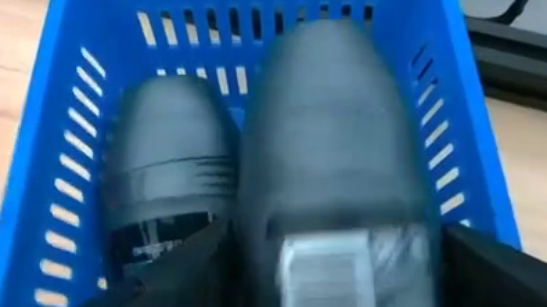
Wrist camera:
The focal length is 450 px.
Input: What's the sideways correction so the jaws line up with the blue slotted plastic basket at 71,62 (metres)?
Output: Left by 0.067 metres
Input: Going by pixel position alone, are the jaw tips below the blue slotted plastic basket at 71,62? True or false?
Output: True
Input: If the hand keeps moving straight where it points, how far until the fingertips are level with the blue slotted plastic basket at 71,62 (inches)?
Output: 1.0 inches
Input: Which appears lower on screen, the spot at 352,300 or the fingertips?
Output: The spot at 352,300
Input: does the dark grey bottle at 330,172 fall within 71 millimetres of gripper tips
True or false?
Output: True
